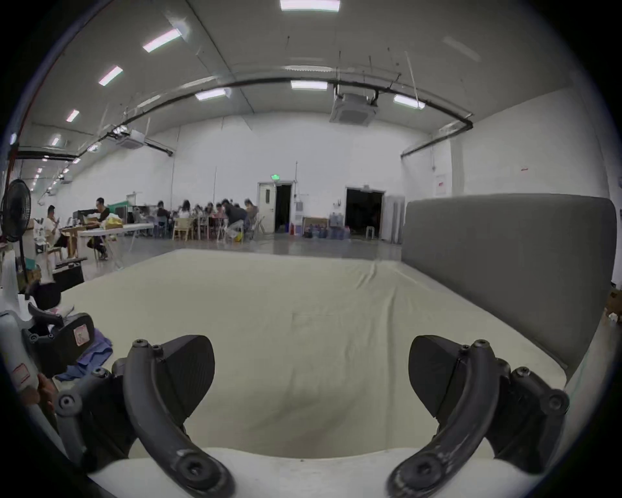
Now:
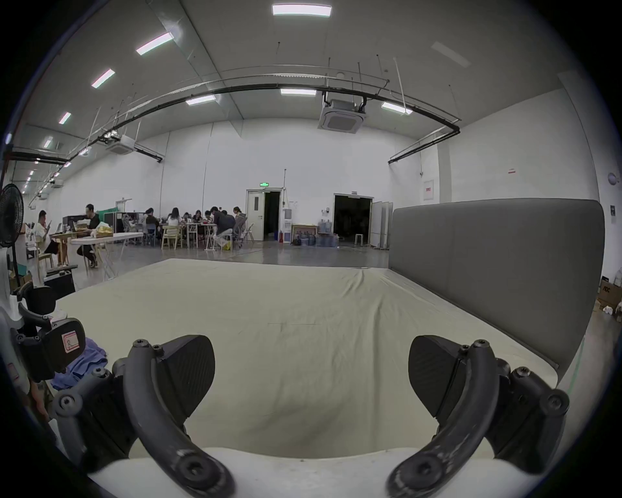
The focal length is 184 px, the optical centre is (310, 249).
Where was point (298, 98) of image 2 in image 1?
[309, 92]
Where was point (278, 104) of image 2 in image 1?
[289, 98]
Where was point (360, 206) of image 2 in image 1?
[371, 199]
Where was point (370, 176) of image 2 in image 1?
[382, 170]
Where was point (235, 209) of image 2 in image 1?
[246, 202]
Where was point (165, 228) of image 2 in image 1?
[175, 221]
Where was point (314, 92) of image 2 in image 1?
[325, 86]
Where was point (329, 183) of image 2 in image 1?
[341, 177]
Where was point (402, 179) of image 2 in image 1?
[414, 173]
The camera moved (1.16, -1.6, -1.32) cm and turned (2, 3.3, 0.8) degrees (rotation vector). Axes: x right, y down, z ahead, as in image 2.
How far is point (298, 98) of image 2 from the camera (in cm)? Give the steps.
In image 1: (309, 92)
Lens distortion: too large to triangulate
Depth by eye ≈ 508.8 cm
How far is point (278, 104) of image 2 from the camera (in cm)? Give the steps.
In image 1: (289, 98)
Lens distortion: too large to triangulate
Depth by eye ≈ 544.9 cm
